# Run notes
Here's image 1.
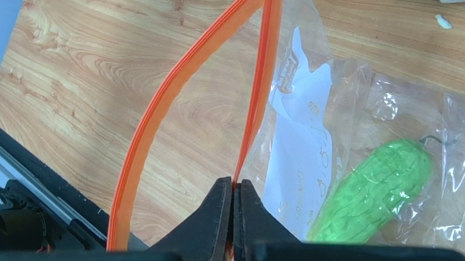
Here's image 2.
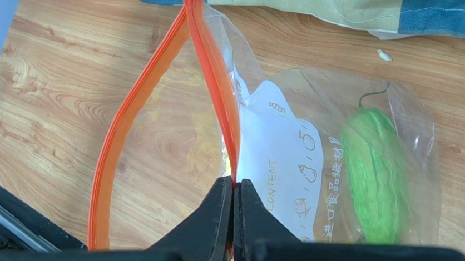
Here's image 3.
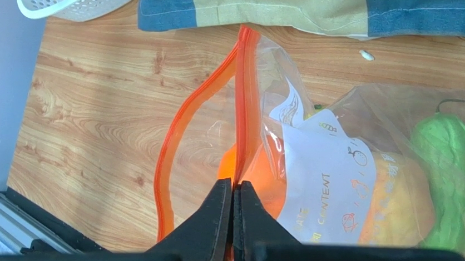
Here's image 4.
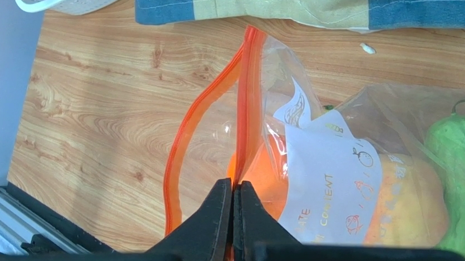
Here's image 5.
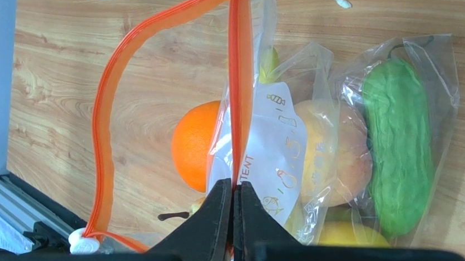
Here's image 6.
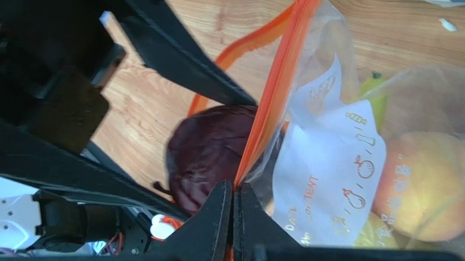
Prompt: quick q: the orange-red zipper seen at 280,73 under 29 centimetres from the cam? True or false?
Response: true

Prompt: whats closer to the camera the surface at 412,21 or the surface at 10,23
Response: the surface at 10,23

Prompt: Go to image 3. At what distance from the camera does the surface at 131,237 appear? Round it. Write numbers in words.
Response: fifty centimetres

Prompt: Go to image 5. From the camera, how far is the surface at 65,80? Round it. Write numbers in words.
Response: fifty-six centimetres

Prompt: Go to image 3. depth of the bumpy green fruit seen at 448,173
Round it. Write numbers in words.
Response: twenty-nine centimetres

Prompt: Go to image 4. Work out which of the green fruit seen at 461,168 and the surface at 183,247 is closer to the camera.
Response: the surface at 183,247

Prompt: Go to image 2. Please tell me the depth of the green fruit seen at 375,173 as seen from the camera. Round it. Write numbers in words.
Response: twenty-nine centimetres

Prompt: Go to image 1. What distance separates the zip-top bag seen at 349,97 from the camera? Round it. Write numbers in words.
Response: thirty-three centimetres

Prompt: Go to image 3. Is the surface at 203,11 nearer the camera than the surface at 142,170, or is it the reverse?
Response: the surface at 203,11

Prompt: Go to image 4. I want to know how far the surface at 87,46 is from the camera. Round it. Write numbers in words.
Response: sixty centimetres

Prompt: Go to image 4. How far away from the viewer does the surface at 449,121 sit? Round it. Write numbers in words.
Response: thirty centimetres

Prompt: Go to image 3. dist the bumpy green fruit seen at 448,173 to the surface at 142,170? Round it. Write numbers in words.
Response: thirty-seven centimetres

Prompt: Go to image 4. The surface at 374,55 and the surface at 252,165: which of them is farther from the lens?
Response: the surface at 374,55

